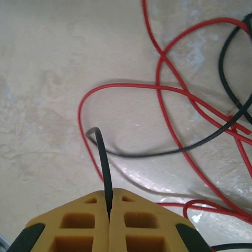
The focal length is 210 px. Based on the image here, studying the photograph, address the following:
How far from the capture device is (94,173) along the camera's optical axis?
0.704ft

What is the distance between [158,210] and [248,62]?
0.427ft

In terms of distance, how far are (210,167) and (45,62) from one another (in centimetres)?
19.5

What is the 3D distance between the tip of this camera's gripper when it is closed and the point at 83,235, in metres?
0.035

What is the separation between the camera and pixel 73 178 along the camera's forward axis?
227 mm

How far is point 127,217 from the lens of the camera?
0.071 meters

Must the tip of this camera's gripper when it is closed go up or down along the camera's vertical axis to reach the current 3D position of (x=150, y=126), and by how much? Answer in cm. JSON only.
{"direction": "up", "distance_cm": 3.3}

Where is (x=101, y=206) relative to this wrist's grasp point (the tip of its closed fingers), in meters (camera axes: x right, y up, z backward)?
(-0.002, 0.004, 0.019)

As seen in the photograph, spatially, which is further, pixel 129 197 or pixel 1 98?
pixel 1 98

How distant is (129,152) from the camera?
196mm

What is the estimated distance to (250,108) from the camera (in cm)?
15.1

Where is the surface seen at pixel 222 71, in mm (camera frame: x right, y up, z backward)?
(70, 40, -155)

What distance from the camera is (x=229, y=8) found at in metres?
0.151

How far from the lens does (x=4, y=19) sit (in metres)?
0.239

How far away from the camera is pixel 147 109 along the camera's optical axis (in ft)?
0.602

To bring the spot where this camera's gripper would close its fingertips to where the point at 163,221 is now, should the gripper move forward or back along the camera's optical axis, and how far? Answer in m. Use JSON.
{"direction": "back", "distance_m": 0.028}

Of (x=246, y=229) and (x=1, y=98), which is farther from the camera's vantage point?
(x=1, y=98)

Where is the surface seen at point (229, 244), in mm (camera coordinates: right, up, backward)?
(82, -95, -171)

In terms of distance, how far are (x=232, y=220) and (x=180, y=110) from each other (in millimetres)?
95

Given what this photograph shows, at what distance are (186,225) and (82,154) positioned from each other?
16.6 cm

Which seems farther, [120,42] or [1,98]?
[1,98]

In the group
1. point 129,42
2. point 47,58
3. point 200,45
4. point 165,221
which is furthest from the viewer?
point 47,58

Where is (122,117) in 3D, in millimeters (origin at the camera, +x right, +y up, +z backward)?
(-3, 8, -194)

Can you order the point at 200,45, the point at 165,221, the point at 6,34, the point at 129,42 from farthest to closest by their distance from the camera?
the point at 6,34 > the point at 129,42 > the point at 200,45 > the point at 165,221

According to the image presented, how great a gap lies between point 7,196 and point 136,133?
22.0 cm

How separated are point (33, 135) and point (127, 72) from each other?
14.2 cm

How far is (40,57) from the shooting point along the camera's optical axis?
224 millimetres
